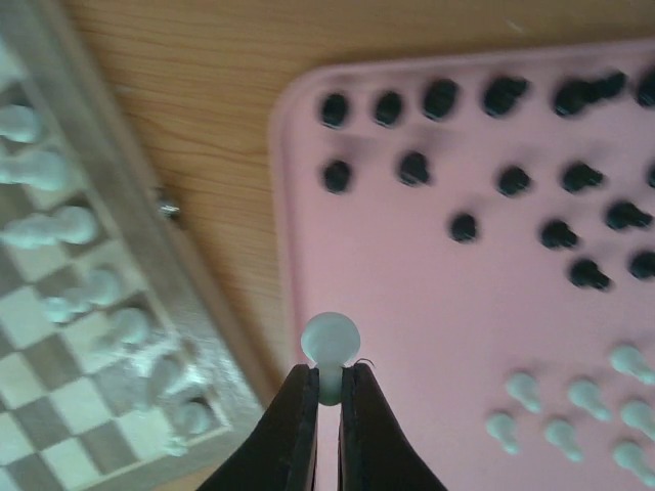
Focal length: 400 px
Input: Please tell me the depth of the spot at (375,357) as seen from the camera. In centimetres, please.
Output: About 23.8 centimetres from the camera.
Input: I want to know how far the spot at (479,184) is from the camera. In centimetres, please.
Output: Approximately 21.3 centimetres.
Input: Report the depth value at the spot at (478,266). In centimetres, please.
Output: Around 22.2 centimetres.
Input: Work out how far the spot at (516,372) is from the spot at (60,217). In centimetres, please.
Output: Somewhere around 26.1 centimetres.
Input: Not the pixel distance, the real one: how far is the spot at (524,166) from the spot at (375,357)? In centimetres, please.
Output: Around 13.5 centimetres, point to point.
